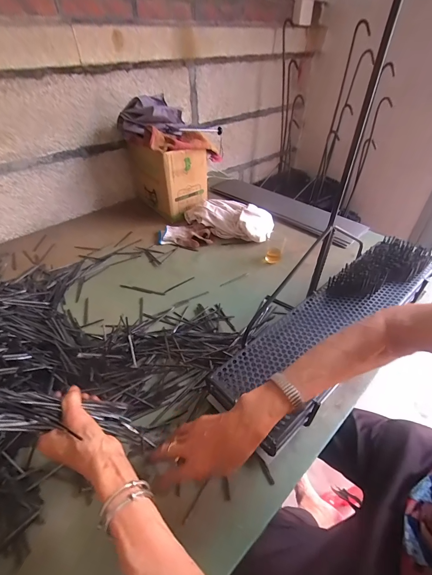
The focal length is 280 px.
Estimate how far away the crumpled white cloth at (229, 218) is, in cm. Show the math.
Endpoints: (184, 214), (273, 226)
True size: about 30.4 cm
Size in the image = sqrt((273 - 184)^2 + (226 - 214)^2) = 90 px
Depth = focal length * true size / size in the image = 280 * 30.4 / 90 = 94.6 cm
